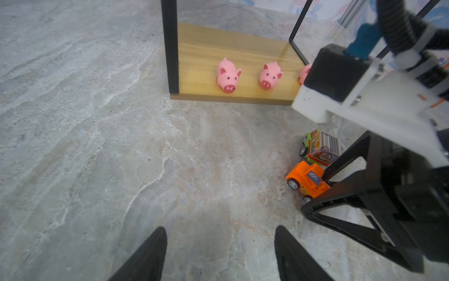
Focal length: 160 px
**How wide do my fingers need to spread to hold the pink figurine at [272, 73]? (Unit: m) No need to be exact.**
0.03 m

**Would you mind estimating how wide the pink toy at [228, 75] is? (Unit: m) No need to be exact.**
0.04 m

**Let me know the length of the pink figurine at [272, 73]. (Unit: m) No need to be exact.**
0.04 m

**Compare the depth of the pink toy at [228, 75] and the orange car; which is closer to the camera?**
the orange car

